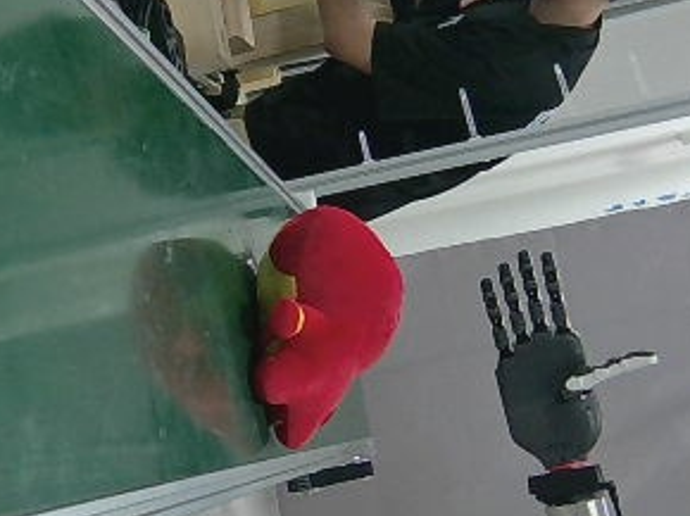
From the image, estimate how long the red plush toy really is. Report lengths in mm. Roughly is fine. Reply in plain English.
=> close to 171 millimetres
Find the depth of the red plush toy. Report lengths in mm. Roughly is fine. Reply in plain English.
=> It's about 830 millimetres away.
